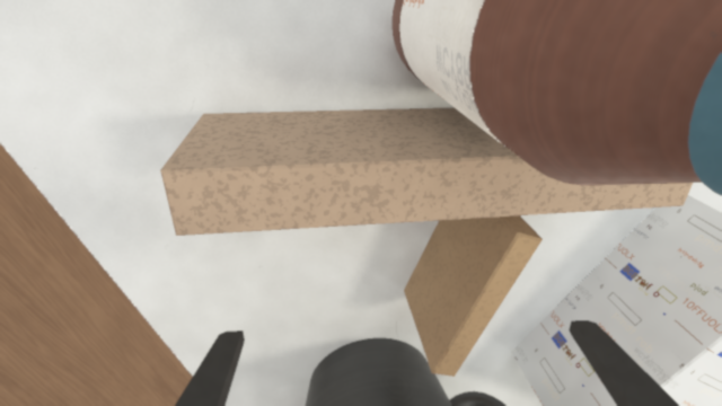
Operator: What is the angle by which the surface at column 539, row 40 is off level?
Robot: Approx. 64°.
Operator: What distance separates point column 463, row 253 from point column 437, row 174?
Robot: Approx. 0.062 meters.
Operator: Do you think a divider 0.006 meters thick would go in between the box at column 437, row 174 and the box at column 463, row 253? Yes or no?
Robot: Yes.
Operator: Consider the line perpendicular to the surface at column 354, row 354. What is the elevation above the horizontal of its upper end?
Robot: Approx. 11°.
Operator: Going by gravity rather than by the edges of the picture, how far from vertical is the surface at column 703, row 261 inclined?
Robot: Approx. 0°.
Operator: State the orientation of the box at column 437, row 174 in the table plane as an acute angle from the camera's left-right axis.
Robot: Approx. 1°.
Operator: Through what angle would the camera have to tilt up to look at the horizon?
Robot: Approx. 61°.
